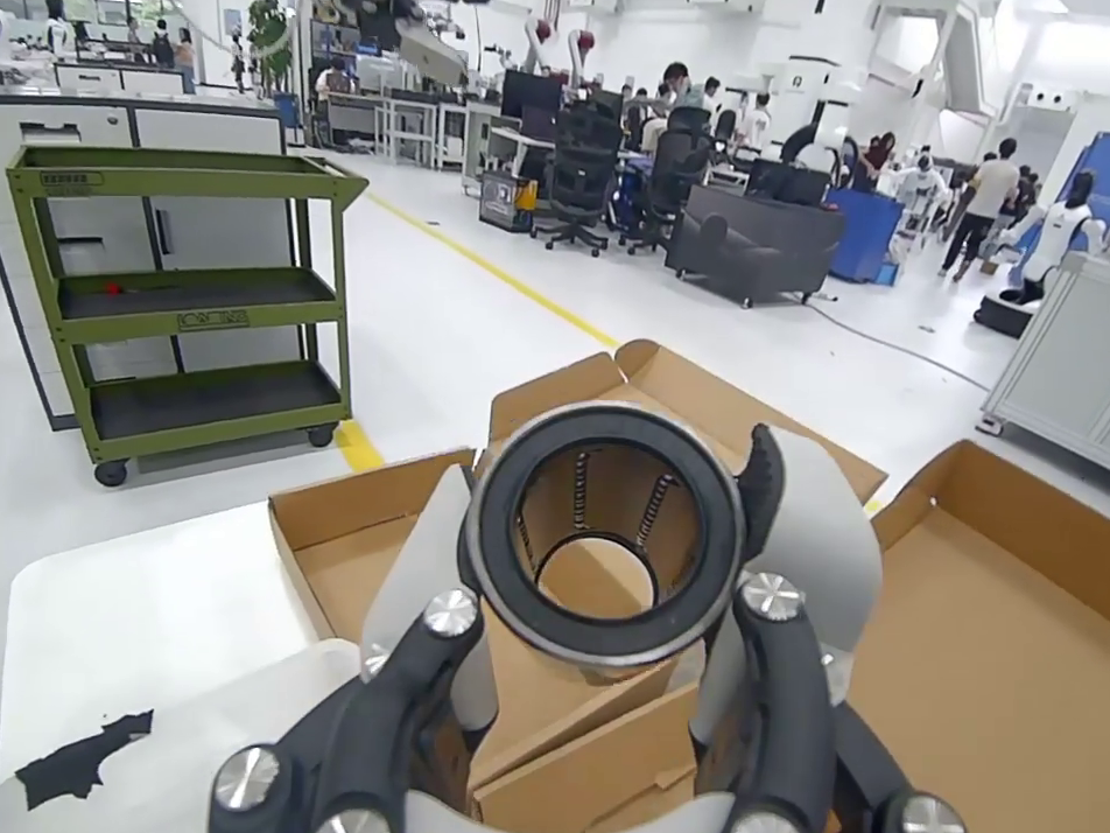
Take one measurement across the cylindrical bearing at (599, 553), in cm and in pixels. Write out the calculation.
Physical size ≈ 4.8 cm
Endpoints: (564, 659), (647, 410)
Size in the image = √((647 - 564)² + (659 - 410)²) = 262 px
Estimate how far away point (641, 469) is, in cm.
11.2
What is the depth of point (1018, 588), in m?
0.360
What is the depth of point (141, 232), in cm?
132.2
